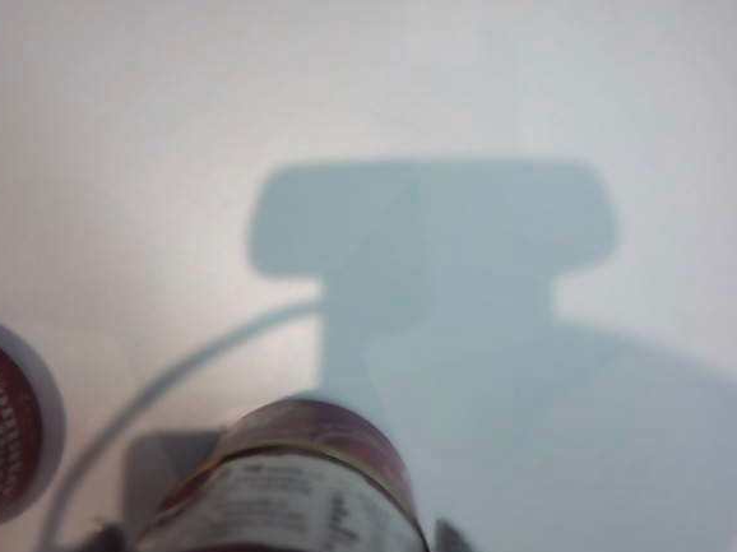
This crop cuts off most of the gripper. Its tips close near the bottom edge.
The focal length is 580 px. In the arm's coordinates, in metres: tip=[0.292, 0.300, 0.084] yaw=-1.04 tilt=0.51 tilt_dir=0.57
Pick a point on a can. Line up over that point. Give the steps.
Can: at (296, 515)
Going straight down, the gripper lands at: (282, 529)
Error right in the image ≈ 0.003 m
Error up in the image ≈ 0.010 m
Image right, in the arm's axes = (cos(yaw), sin(yaw)) = (cos(-1.04), sin(-1.04)) = (0.506, -0.862)
Image up, in the arm's axes = (-sin(yaw), cos(yaw)) = (0.862, 0.506)
Move = error right × image right + error up × image up = 0.003 × (0.506, -0.862) + 0.010 × (0.862, 0.506) = (0.010, 0.002) m
Goal = tip + move = (0.292, 0.300) + (0.010, 0.002) = (0.302, 0.302) m
Length of the move = √(0.010² + 0.002²) = 0.010 m
Lined up before the move (within 0.02 m)? 0.010 < 0.02, so yes
